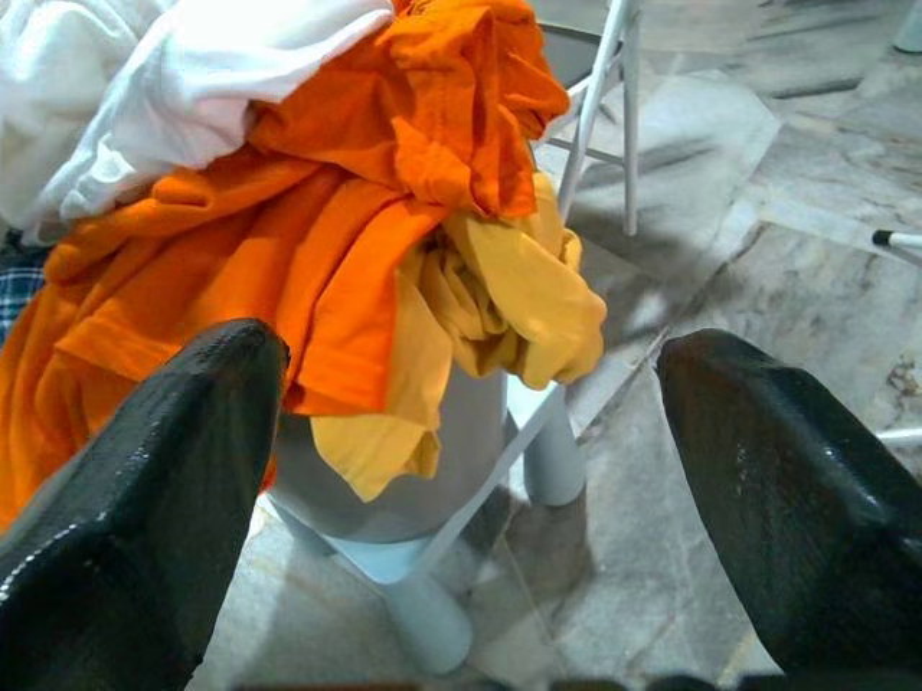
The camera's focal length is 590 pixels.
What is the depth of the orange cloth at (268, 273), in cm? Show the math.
Real size ≈ 13.4 cm
Edges: (198, 173), (365, 411)
Apparent size = √((365 − 198)² + (411 − 173)²) = 291 px
Depth = focal length × real size / apparent size = 590 × 13.4 / 291 = 27.2 cm
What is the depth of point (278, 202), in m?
0.276
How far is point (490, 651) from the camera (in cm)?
73.2
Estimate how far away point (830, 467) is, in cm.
6.1
